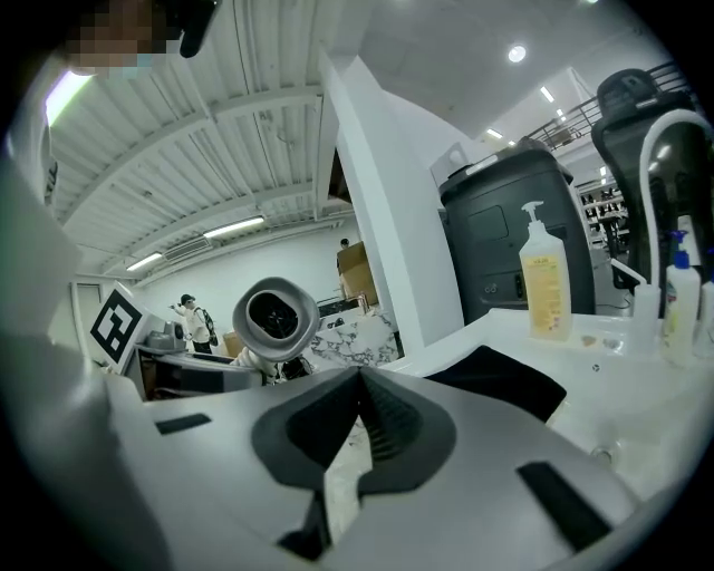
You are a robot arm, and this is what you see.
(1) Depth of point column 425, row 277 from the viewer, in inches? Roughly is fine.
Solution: Depth: 25 in.
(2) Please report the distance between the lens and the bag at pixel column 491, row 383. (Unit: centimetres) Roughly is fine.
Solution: That's 25 cm.
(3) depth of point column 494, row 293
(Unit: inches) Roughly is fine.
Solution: 23 in.
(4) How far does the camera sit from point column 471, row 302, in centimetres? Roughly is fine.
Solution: Around 70 cm.
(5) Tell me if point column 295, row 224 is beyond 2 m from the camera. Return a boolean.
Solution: True
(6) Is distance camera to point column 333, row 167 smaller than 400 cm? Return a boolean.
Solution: True
